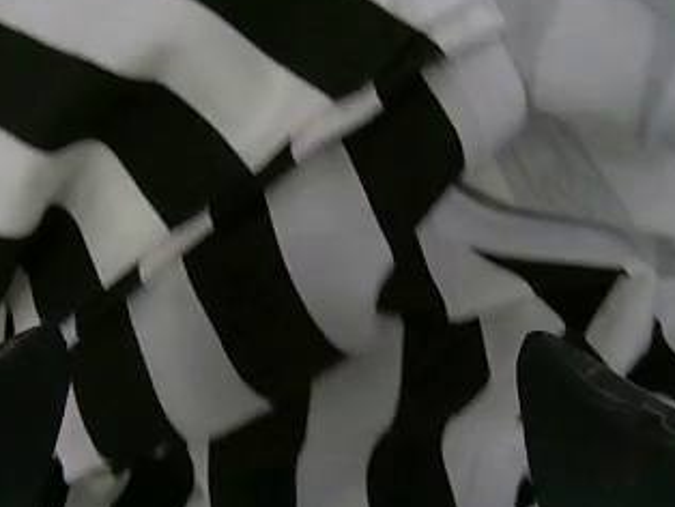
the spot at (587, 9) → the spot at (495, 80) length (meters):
0.030
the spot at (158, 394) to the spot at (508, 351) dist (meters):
0.076
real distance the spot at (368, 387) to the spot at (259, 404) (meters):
0.025
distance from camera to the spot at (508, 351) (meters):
0.187
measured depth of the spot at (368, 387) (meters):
0.181
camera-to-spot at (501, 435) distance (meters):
0.191
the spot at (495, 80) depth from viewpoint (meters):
0.159
